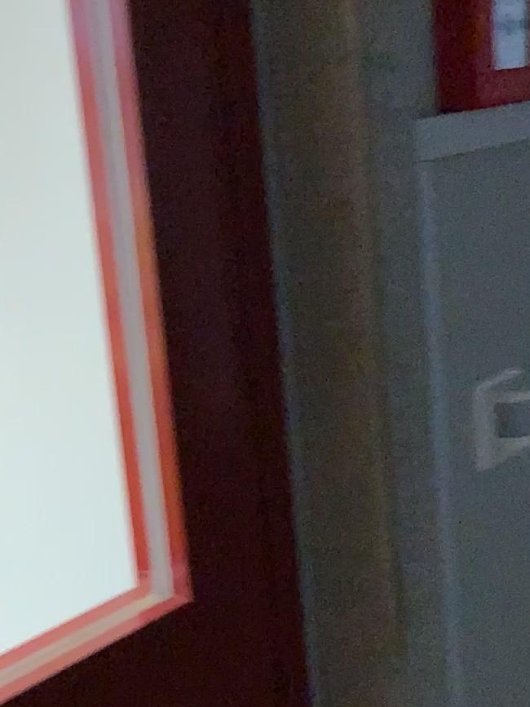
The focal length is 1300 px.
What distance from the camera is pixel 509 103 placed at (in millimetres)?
1112

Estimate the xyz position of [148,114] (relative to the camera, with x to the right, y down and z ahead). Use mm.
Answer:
(-81, -166, 907)

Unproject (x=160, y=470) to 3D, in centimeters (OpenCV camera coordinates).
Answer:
(-8, 9, 95)

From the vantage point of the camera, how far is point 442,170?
109 cm

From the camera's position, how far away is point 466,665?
1.17 metres

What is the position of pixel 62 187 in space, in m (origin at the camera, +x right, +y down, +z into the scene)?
(-0.21, -0.17, 1.35)

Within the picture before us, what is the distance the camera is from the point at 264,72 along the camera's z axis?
0.97 meters

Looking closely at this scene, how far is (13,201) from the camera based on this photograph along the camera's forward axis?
1408 mm

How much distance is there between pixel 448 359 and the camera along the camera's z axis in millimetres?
1114

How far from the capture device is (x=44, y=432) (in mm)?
1472

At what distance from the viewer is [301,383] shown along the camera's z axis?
3.36ft

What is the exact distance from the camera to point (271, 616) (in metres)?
1.02
